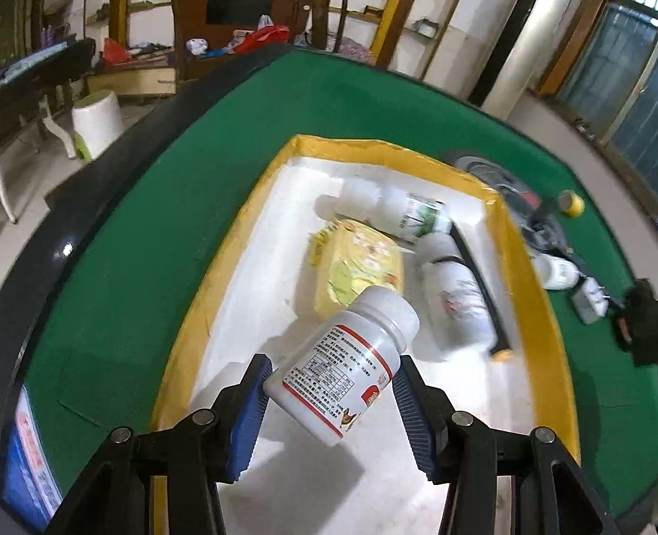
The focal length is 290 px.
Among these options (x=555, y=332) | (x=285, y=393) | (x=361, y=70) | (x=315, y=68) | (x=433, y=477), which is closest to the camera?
(x=433, y=477)

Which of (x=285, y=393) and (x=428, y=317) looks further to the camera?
(x=428, y=317)

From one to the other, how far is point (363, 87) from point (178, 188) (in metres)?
0.37

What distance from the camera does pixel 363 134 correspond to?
0.31 m

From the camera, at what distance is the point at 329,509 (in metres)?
0.10

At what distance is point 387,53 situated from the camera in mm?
1644

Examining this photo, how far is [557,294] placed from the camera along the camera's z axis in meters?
0.23

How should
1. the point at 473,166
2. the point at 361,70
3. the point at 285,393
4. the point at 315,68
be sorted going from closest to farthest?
1. the point at 285,393
2. the point at 473,166
3. the point at 315,68
4. the point at 361,70

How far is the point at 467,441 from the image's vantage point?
0.06m

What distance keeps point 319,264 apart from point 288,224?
38 mm

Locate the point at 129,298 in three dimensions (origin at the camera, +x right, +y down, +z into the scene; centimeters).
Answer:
(-11.1, 1.6, 13.5)

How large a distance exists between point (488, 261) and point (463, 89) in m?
2.21

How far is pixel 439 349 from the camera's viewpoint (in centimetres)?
15.5

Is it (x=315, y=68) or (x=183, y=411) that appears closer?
(x=183, y=411)

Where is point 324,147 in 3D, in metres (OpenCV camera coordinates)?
(-0.004, -0.096, 0.219)

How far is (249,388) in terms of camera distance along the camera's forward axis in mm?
89

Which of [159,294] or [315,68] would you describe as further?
[315,68]

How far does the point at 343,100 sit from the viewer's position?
361mm

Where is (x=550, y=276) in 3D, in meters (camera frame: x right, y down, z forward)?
(0.199, 0.005, 0.209)

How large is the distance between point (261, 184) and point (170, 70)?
2091 mm

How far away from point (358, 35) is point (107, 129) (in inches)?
68.16

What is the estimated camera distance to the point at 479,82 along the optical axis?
4.801 ft

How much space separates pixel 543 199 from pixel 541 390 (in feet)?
1.21
